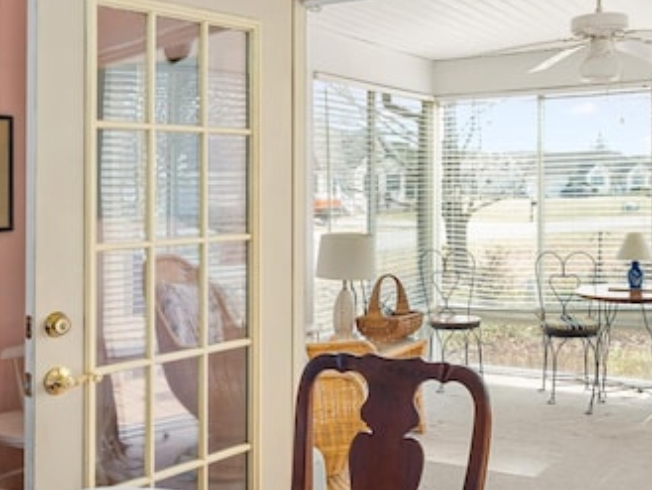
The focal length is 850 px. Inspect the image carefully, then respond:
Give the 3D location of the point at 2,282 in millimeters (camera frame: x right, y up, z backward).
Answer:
(-1140, -131, -3154)

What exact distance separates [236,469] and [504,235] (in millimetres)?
4876

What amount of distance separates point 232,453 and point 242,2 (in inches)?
55.6

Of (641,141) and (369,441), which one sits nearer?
(369,441)

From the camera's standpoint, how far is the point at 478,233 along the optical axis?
7.36 meters

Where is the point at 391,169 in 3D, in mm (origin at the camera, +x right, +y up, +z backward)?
(538, 616, -6922)

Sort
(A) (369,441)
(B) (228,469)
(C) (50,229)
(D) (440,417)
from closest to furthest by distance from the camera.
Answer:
1. (A) (369,441)
2. (C) (50,229)
3. (B) (228,469)
4. (D) (440,417)

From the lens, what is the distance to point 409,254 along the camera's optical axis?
724 cm

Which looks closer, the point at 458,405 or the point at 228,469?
the point at 228,469

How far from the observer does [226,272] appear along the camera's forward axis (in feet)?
8.90

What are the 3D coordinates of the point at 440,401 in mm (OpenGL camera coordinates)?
(862, -1166, -6359)

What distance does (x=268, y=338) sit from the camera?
280 cm

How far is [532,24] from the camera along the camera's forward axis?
577cm

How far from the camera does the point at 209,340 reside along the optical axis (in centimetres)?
267

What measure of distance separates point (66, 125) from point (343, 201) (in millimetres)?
4096

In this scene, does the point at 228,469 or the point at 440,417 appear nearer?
the point at 228,469

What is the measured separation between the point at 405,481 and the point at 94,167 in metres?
1.19

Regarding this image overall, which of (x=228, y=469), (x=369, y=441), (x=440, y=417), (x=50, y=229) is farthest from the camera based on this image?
(x=440, y=417)

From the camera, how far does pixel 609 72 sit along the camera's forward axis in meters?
4.80

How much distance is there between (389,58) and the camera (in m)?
6.77

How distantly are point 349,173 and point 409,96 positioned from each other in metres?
1.13

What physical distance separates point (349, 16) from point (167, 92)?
3.25m

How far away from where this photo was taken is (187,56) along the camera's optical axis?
8.43 ft
